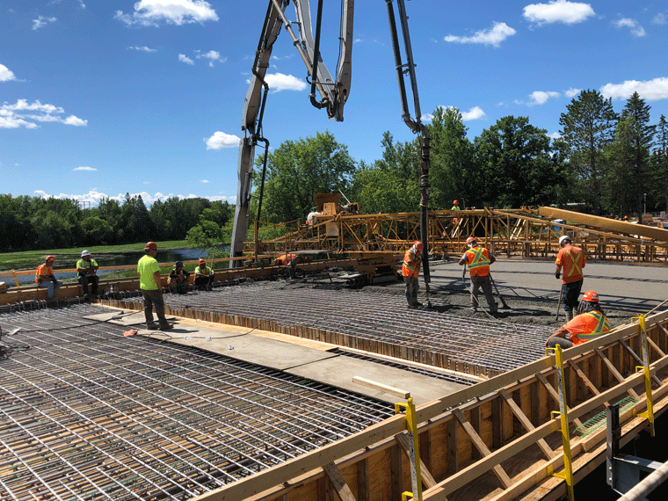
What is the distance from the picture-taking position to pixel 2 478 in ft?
13.0

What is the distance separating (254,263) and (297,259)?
13.5 feet

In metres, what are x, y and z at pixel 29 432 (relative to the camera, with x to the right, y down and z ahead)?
(-3.14, 1.87, 4.89)

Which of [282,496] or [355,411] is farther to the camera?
[355,411]

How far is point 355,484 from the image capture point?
3691mm

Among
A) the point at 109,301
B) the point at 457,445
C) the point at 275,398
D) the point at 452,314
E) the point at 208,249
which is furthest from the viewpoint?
the point at 208,249

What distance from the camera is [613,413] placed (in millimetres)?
4816

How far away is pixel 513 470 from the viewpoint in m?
4.49

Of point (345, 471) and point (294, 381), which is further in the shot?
point (294, 381)

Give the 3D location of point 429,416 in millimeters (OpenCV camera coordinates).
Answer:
(703, 1222, 3463)

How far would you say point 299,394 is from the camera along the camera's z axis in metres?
5.62

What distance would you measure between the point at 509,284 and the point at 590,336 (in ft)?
30.1

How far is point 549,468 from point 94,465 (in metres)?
4.08

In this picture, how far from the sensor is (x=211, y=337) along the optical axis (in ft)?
27.4

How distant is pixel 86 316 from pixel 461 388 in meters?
9.67

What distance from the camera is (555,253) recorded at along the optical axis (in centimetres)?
1363

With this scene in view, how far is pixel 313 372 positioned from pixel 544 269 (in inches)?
624

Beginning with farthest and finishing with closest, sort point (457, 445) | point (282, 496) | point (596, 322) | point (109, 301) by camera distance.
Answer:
1. point (109, 301)
2. point (596, 322)
3. point (457, 445)
4. point (282, 496)

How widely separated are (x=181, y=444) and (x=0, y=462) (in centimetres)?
158

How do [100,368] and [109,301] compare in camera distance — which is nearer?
[100,368]

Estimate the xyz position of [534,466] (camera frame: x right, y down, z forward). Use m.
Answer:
(1.90, 2.05, 4.44)

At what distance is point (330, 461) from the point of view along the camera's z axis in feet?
9.64

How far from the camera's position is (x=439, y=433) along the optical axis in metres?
4.26
